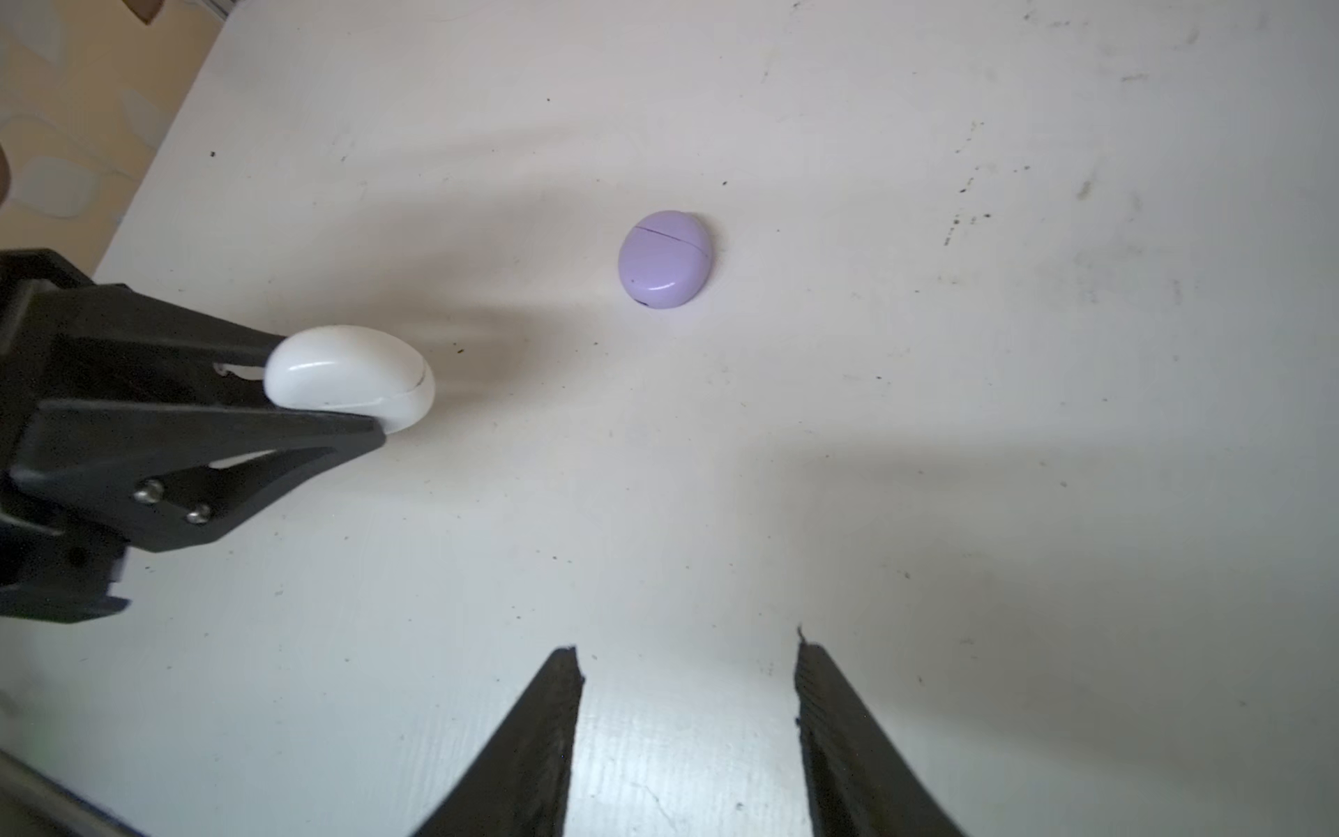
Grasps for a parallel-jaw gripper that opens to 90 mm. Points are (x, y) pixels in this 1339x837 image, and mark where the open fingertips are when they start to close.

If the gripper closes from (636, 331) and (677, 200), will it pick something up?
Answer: Yes

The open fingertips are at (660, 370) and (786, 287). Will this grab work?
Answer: No

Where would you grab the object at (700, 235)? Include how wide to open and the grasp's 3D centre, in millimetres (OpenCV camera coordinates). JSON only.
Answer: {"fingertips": [[610, 301], [726, 227]], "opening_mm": 72, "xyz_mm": [-6, -73, 253]}

